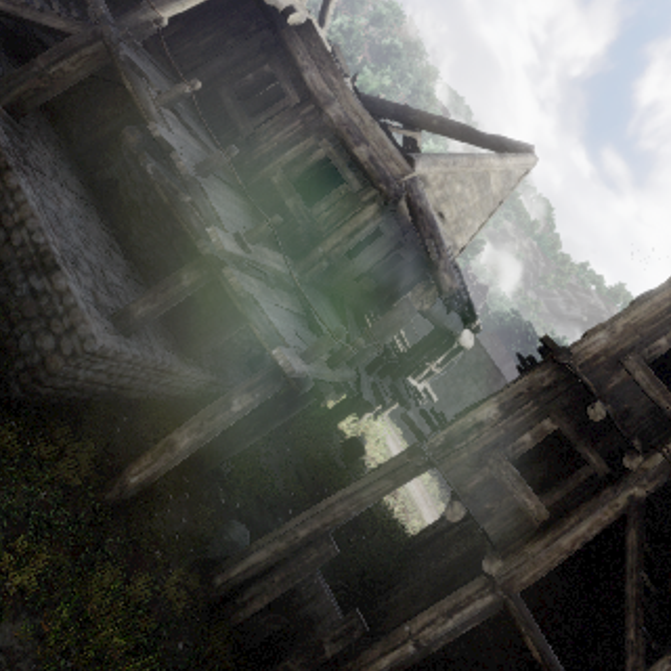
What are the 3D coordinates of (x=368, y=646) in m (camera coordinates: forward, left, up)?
(11.13, -0.61, -4.70)

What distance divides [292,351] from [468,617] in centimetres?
487

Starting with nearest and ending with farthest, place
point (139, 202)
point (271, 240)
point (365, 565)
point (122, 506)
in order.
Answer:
point (122, 506) → point (271, 240) → point (139, 202) → point (365, 565)

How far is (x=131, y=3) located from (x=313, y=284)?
737cm

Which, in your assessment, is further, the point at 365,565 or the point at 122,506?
the point at 365,565

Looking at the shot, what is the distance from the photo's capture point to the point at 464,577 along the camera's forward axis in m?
12.9

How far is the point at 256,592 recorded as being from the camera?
11.7 m

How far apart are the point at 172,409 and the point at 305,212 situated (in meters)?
4.52

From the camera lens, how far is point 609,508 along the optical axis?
10478 mm

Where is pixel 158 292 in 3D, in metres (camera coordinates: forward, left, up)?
(11.49, 2.76, 0.78)

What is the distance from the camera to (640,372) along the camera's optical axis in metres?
10.8

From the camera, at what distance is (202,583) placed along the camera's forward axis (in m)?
11.7

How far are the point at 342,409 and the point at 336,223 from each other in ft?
19.3

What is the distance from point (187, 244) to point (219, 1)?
5.52 m

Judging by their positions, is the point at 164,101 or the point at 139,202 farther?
the point at 139,202

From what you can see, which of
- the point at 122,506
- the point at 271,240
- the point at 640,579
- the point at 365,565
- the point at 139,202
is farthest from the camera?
the point at 365,565

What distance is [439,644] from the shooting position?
10816mm

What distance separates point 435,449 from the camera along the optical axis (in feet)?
36.8

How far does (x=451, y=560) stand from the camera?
1313cm

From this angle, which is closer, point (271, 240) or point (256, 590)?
point (256, 590)

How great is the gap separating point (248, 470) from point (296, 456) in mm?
2094

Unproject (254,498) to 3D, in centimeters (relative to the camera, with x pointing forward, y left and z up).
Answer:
(1436, 146, -311)

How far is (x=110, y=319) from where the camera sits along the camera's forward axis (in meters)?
11.6
